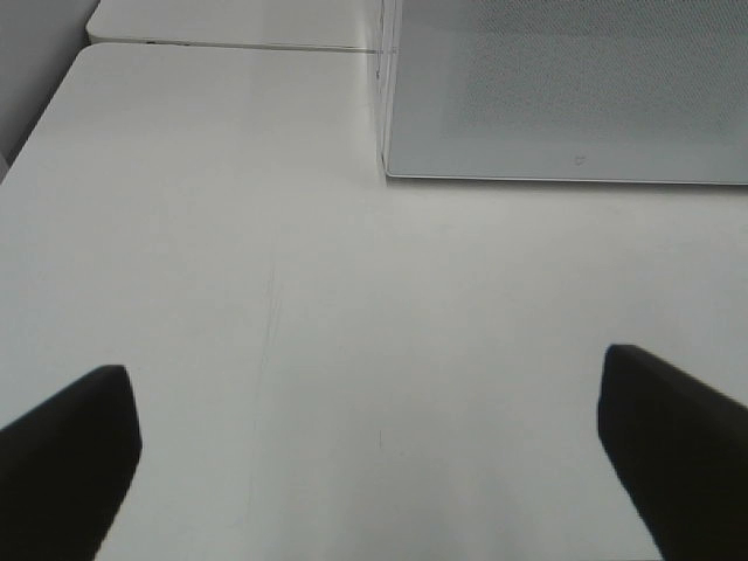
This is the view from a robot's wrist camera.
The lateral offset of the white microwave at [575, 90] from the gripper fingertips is one hundred sixty-six millimetres to the right.
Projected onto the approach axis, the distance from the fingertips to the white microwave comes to three hundred seventy-one millimetres.
